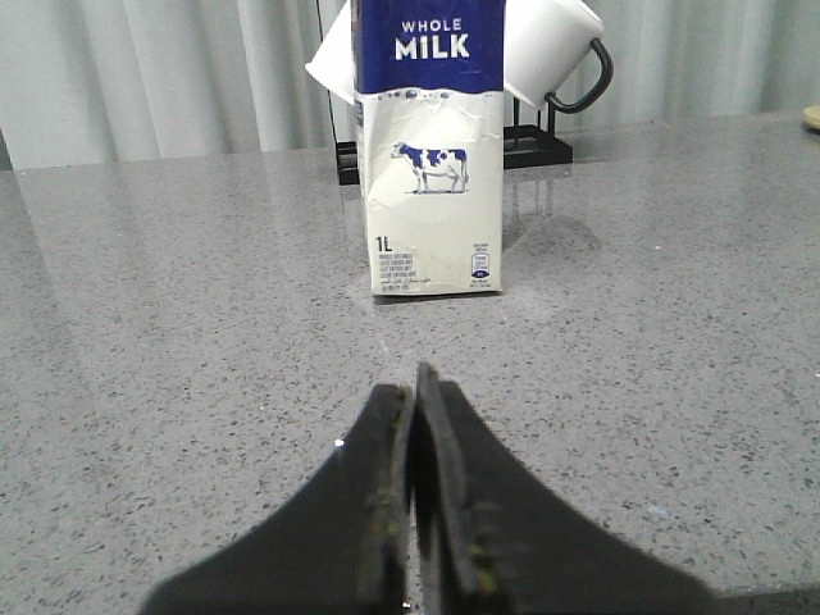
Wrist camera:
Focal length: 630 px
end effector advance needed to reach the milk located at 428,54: 222 mm.
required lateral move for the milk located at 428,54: Right.
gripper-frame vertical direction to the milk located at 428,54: Up.
